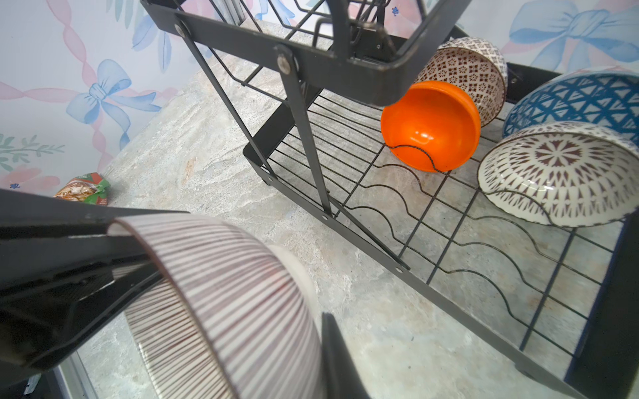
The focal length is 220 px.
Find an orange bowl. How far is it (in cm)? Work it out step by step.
Location: (433, 121)
Opposite edges: (398, 157), (470, 97)
Span in the image = sqrt((470 - 398)^2 + (157 - 97)^2) = 94 px
Actual span ≈ 11.0 cm
Distance from the camera = focal length * actual span / span in the image = 220 * 11.0 / 94 = 25.7 cm
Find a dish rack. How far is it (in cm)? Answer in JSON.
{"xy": [537, 286], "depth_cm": 24.0}
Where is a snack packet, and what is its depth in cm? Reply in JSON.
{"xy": [85, 189], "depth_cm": 41.3}
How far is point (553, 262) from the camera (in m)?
0.245
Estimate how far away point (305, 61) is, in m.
0.100
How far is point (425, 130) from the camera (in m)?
0.295
